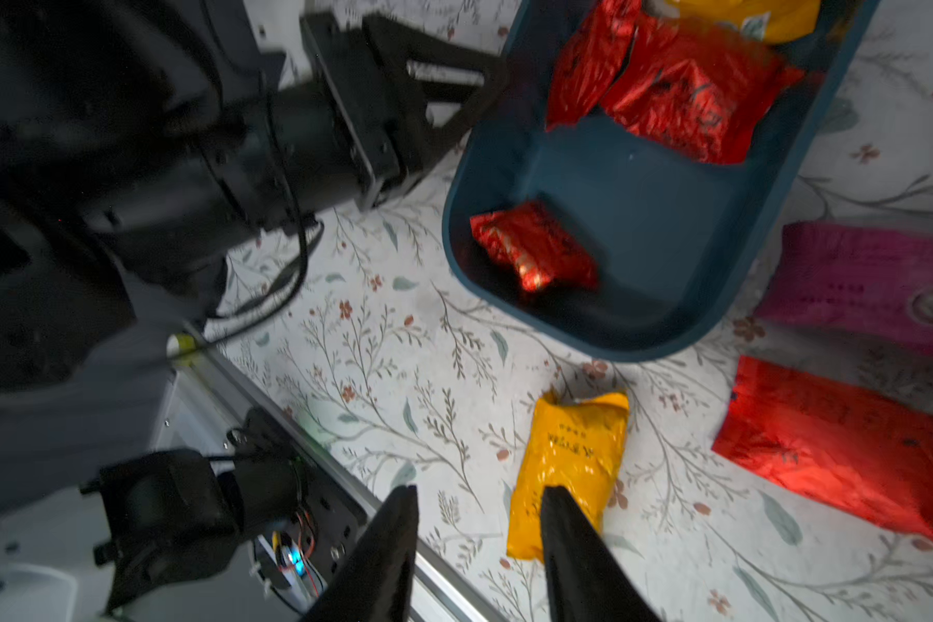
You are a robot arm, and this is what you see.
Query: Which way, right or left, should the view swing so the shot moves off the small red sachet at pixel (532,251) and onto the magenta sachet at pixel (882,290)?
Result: right
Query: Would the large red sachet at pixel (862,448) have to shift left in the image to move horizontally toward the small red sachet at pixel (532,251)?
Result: yes
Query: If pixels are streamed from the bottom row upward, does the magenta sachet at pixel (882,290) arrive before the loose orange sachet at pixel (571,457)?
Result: no
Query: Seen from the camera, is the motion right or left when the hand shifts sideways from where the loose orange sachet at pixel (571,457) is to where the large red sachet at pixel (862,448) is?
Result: right
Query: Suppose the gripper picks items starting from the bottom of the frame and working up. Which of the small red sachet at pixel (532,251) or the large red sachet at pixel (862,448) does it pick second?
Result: the small red sachet
